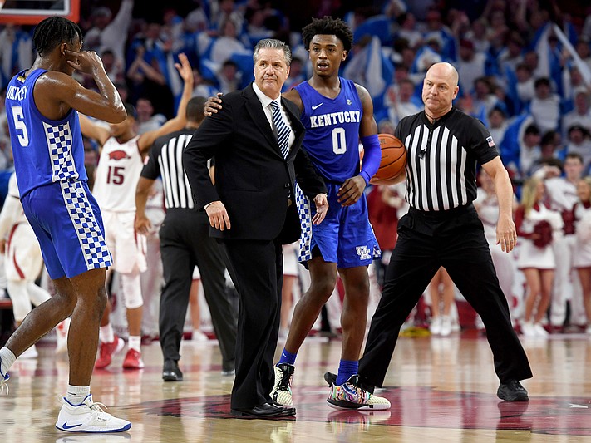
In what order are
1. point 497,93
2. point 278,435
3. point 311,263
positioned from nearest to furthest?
point 278,435
point 311,263
point 497,93

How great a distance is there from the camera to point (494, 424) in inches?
404

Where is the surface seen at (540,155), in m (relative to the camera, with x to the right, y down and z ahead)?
(4.16, -1.13, 30.79)

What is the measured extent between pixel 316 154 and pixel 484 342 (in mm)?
10889

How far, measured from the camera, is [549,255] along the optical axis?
25.1 m

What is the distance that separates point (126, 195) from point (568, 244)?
10.1 metres

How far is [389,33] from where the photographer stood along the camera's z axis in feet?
115

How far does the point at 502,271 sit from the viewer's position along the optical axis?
2549 cm

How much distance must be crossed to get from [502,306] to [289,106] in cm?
238

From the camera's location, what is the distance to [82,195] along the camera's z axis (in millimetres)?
10038

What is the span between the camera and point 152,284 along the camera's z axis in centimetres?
2417

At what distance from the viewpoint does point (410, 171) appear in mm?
12738

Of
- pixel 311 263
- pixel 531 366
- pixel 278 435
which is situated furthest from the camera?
pixel 531 366

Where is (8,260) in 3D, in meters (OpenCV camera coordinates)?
(-3.13, 0.43, 19.88)

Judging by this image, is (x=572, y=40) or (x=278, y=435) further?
(x=572, y=40)

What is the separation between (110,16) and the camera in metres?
32.8

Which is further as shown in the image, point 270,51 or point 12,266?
point 12,266

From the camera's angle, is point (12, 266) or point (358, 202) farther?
point (12, 266)

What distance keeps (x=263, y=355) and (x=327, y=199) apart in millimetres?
1342

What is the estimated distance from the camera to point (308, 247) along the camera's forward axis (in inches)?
458

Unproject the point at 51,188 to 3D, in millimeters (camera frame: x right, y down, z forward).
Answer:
(-1335, -182, 9937)

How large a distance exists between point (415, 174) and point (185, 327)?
12.4 m

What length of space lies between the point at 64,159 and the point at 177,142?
6.17 metres
